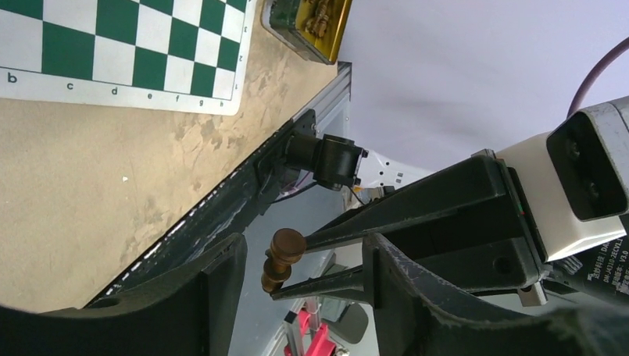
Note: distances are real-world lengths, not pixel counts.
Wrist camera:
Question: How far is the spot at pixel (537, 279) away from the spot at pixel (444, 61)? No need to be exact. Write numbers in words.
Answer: Sixty-three centimetres.

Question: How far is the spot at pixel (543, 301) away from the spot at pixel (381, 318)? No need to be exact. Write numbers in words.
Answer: Ten centimetres.

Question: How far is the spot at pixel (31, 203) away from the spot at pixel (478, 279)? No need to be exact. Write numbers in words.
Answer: Thirty-three centimetres.

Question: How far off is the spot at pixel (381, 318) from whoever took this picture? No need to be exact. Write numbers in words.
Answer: Eleven centimetres.

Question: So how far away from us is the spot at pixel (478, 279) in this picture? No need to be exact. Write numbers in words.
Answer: Fifteen centimetres.

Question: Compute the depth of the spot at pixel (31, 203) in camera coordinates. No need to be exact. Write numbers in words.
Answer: Twenty-eight centimetres.

